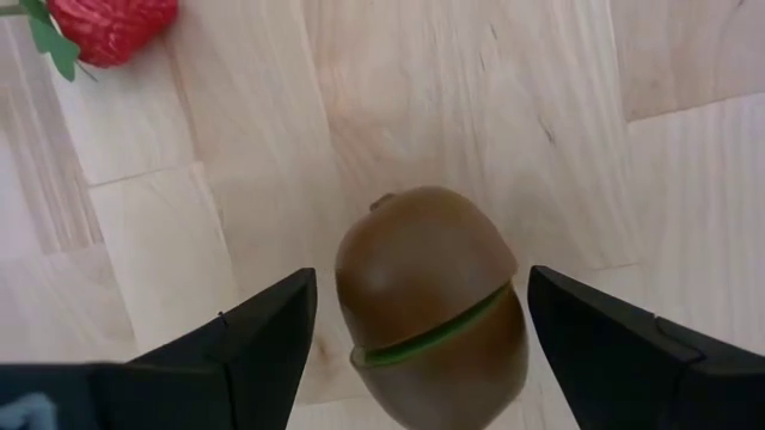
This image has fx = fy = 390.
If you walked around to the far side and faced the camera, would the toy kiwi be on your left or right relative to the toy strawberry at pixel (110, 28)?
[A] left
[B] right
[A] left

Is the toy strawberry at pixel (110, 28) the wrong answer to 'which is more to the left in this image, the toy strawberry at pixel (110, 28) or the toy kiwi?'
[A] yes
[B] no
[B] no

